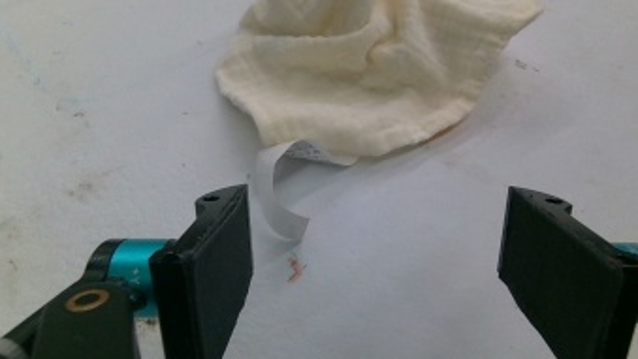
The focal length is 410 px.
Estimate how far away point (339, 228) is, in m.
0.177
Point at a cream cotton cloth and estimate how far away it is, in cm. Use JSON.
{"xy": [366, 47], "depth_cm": 20.7}
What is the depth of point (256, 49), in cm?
22.5
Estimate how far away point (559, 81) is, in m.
0.243
